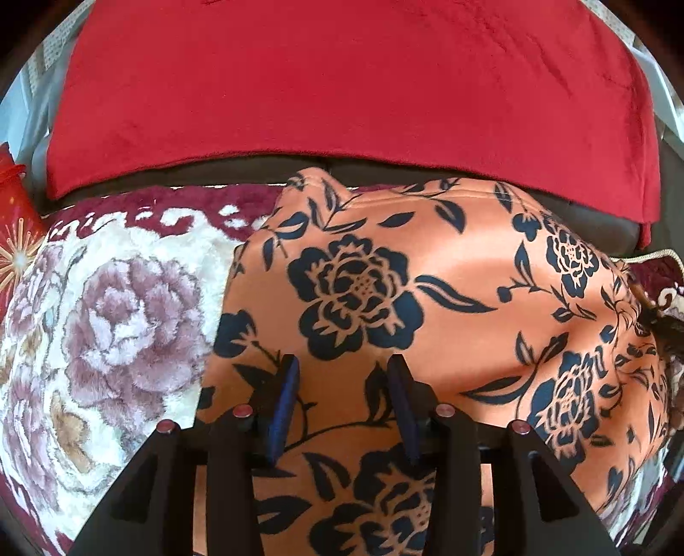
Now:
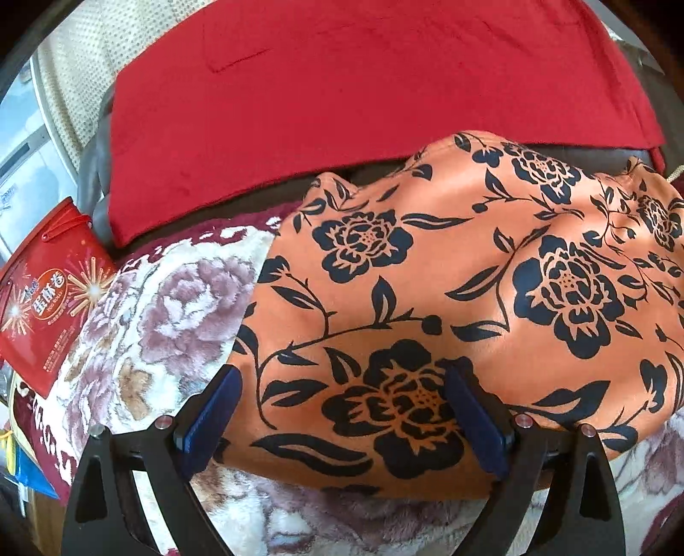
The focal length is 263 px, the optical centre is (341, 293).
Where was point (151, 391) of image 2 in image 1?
[90, 443]
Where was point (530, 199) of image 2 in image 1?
[551, 292]
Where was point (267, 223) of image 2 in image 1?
[221, 214]
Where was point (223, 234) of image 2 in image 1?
[165, 218]
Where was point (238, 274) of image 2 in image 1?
[179, 292]
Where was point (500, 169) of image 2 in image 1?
[534, 245]
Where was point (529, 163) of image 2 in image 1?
[561, 246]
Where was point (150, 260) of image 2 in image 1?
[79, 232]
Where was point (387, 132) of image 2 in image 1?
[394, 127]
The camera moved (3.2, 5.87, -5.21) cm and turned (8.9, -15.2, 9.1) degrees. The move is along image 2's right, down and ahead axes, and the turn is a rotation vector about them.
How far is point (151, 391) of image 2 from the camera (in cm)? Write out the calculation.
Same point in image 1: (90, 443)
Lens distortion: too large to triangulate
Depth by eye ≈ 16.1 cm
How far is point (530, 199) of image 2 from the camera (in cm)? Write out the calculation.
Same point in image 1: (551, 292)
Lens distortion: too large to triangulate
Depth by eye ≈ 14.5 cm
